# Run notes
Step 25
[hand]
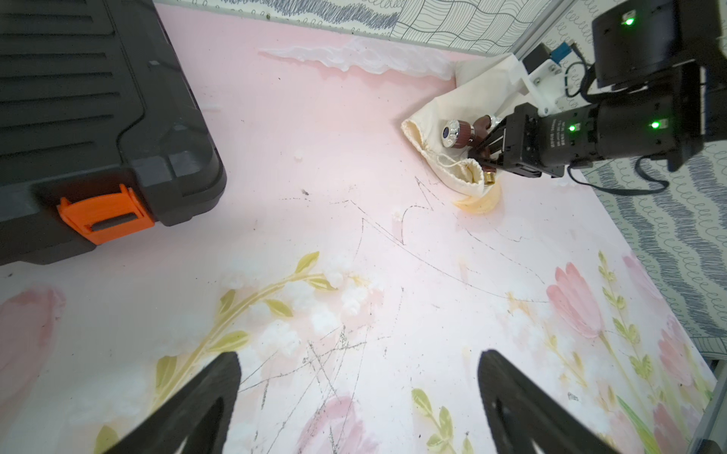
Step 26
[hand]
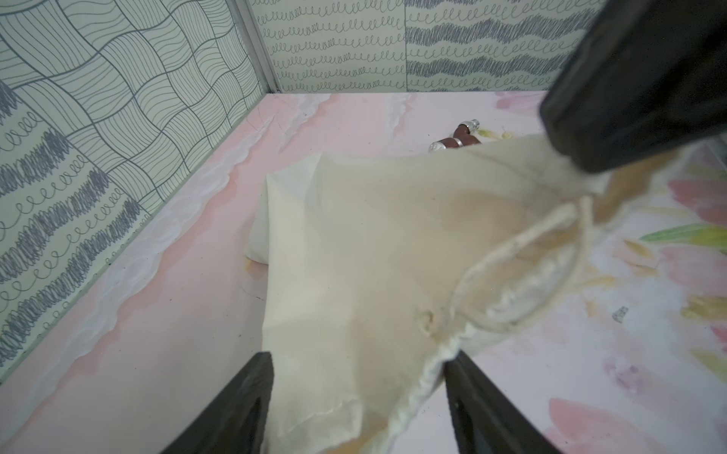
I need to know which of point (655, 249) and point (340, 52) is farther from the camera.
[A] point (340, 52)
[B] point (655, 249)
A
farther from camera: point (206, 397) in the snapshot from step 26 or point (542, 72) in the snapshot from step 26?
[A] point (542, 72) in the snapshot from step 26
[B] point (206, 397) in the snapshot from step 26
A
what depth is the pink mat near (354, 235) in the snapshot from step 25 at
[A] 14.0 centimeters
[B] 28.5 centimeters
B
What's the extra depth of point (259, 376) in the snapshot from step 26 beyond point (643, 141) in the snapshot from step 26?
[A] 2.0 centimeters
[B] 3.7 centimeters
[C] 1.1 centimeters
B
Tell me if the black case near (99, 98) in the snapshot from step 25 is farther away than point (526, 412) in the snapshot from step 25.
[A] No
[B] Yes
B
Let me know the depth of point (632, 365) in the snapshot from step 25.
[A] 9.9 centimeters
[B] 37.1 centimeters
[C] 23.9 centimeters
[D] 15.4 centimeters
B
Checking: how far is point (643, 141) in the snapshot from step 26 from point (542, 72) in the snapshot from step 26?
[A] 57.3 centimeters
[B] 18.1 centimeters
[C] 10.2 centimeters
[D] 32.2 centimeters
A
